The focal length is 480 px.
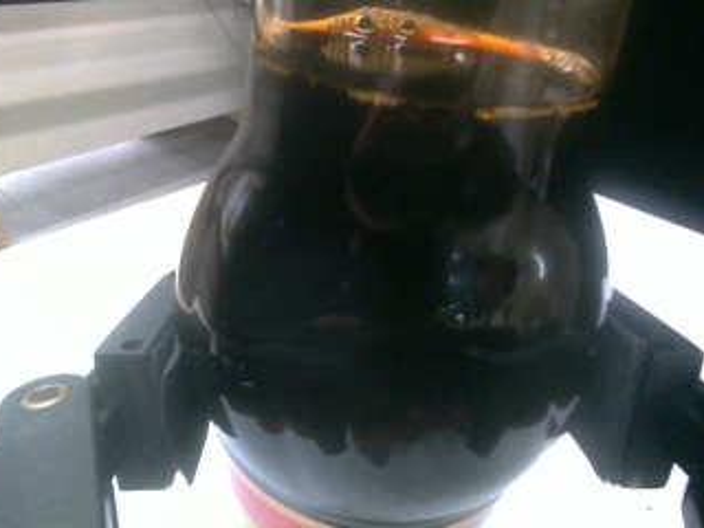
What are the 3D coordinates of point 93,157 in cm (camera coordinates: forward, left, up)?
(176.4, 98.5, 40.7)

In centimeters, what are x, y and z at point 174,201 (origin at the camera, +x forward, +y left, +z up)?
(41.2, 15.6, 5.5)

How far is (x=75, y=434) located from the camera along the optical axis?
0.188 ft

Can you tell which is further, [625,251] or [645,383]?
[625,251]

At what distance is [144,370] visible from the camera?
0.07 m

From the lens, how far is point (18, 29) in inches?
42.45

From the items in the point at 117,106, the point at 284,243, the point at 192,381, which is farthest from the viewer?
the point at 117,106

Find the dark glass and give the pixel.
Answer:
[390, 254]

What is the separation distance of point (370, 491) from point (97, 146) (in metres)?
1.53

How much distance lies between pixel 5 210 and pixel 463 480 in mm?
1775

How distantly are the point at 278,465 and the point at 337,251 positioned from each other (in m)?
0.04

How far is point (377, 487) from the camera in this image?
6.6 cm

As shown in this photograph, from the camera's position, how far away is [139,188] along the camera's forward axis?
1645 millimetres

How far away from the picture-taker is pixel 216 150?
192.8cm

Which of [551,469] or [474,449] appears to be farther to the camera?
[551,469]

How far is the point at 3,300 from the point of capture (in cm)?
29.7

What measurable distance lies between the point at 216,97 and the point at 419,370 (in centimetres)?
171.5

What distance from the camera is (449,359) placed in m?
0.06
